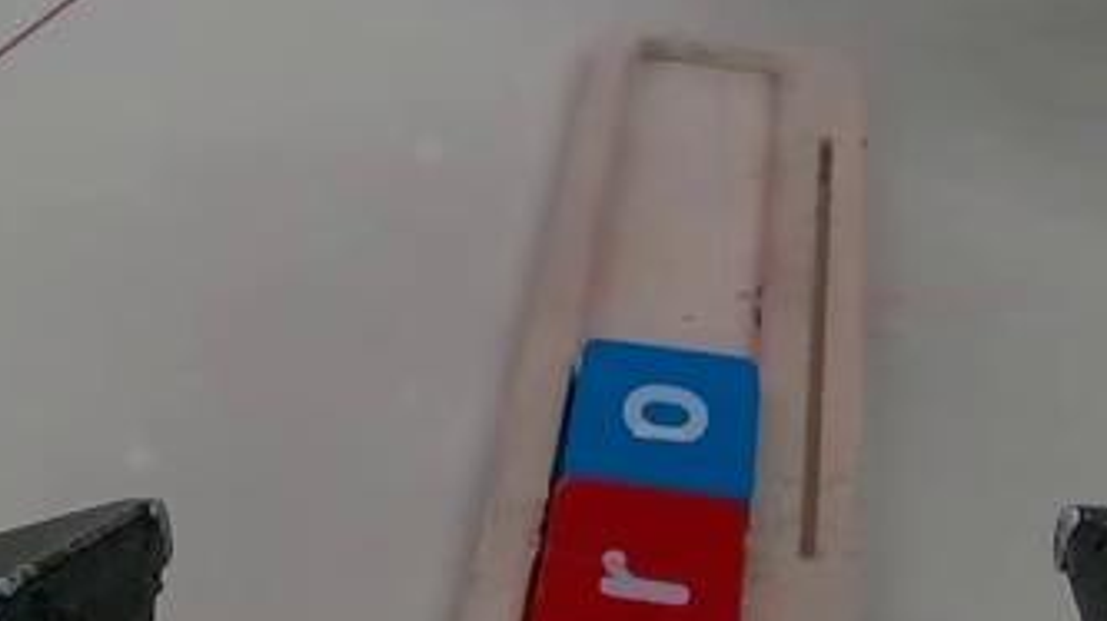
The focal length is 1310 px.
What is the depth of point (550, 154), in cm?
26.4
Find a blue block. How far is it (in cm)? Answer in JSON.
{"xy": [663, 413], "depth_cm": 21.7}
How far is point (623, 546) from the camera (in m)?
0.200
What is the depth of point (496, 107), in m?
0.272
